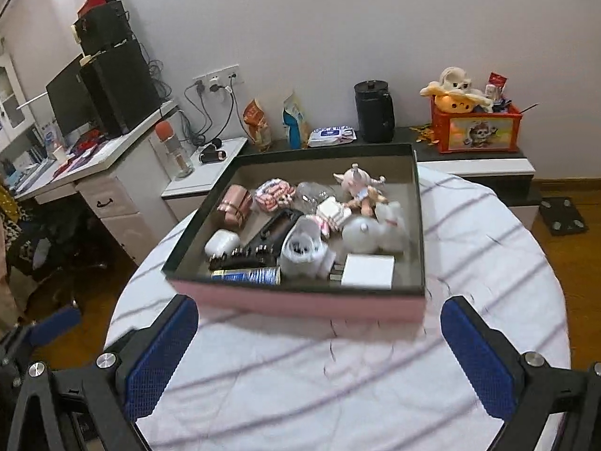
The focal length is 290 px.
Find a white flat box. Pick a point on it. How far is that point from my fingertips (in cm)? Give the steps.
Where the fingertips would meet: at (319, 296), depth ≈ 12.9 cm
White flat box: at (367, 270), depth ≈ 28.2 cm
Ahead = object depth - fingertip depth = 28.2 - 12.9 = 15.3 cm
Right of the fingertips ≈ 4.8 cm
Down from the fingertips ≈ 1.8 cm
Distance = sqrt(ahead^2 + right^2 + down^2) = sqrt(15.3^2 + 4.8^2 + 1.8^2) = 16.1 cm
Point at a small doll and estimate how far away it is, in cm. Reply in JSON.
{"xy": [361, 187], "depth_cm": 37.4}
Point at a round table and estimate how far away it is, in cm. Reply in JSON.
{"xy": [347, 387], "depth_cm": 22.1}
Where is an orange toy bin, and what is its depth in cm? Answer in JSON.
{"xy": [476, 128], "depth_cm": 88.6}
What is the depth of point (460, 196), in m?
0.36
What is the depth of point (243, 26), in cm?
96.5
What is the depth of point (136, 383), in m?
0.06
